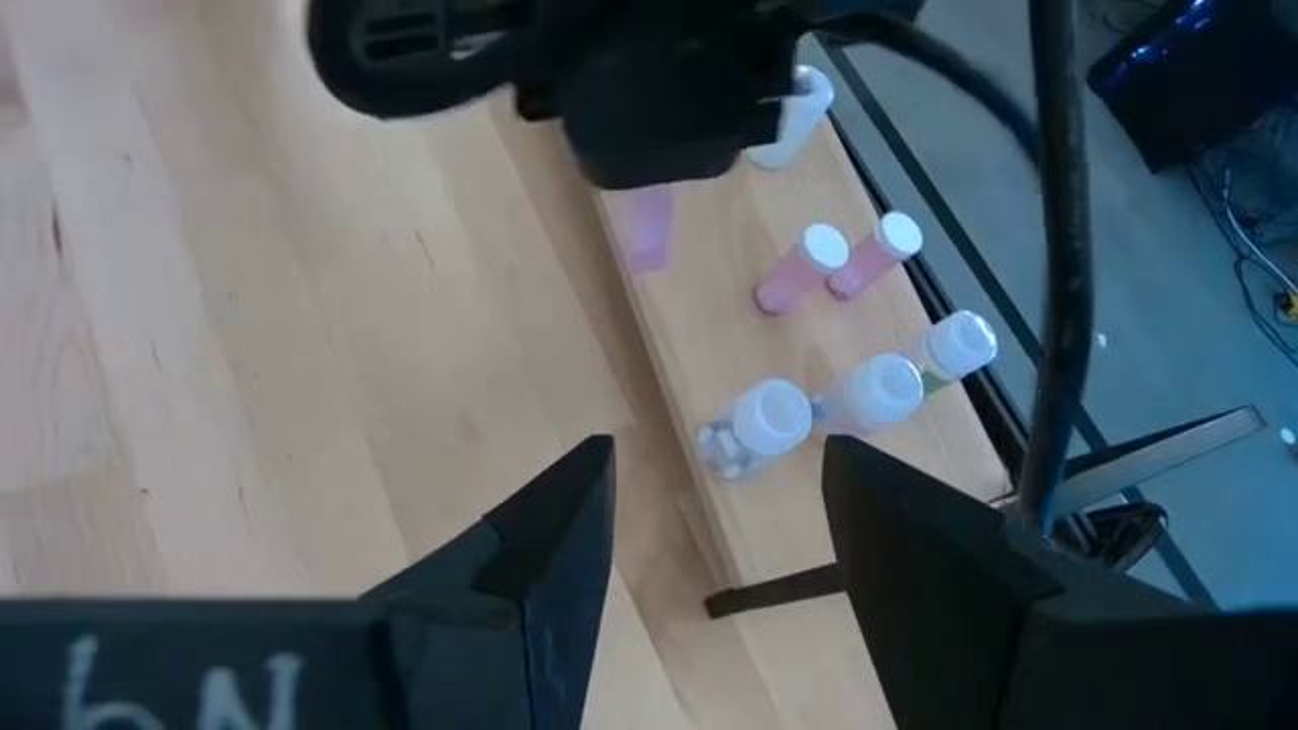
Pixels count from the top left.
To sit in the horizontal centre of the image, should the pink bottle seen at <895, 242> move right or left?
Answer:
left
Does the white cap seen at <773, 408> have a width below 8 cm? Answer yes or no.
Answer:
yes
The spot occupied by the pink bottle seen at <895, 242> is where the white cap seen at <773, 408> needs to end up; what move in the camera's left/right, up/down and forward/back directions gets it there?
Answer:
right: 8.0 cm, up: 8.6 cm, forward: 6.7 cm
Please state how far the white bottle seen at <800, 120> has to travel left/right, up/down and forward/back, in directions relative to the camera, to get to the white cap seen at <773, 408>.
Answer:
left: 3.6 cm, down: 16.8 cm, back: 10.6 cm
